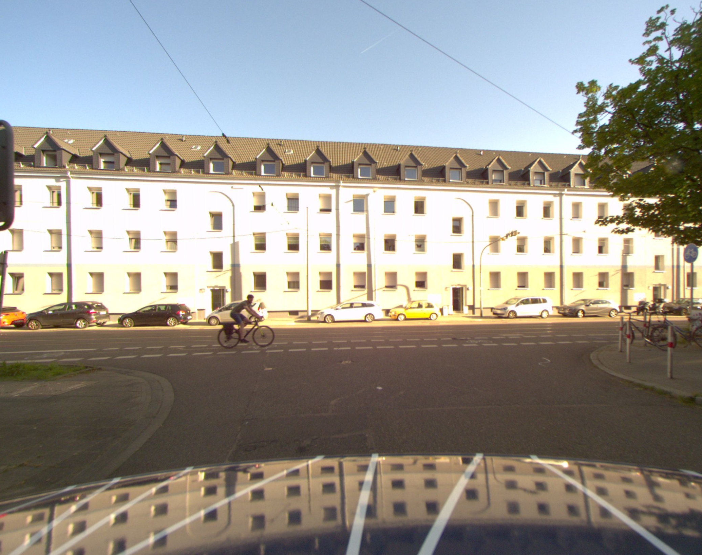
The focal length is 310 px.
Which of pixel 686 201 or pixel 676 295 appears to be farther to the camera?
pixel 676 295

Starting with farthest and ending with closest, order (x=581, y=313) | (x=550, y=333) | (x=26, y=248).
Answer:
(x=26, y=248), (x=581, y=313), (x=550, y=333)

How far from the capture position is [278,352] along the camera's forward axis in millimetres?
9724

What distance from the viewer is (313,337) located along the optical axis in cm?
1338

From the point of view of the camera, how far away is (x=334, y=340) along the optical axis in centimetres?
1220

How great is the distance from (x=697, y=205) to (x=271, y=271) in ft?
75.1

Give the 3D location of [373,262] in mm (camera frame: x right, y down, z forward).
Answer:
(1863, -1171, 24562)

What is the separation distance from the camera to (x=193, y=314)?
24.2 meters

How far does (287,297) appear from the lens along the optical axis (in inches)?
964

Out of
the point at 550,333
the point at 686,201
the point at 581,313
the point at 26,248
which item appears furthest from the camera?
the point at 26,248

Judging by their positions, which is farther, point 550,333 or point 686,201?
point 550,333

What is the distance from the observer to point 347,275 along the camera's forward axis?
24.7m

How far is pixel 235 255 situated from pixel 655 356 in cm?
2426

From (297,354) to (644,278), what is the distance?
32684 mm

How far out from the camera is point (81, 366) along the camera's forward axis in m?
8.87

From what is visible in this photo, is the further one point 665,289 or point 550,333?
point 665,289

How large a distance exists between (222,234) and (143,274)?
6.37 m

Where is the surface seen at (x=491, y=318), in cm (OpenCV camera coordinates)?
(1077, 310, 2243)

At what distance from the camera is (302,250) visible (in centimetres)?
2475

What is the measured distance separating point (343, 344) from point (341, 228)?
14967 mm

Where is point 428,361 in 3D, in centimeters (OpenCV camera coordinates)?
(203, 219, 778)

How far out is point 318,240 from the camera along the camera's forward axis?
81.5 feet

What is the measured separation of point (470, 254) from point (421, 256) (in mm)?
4240
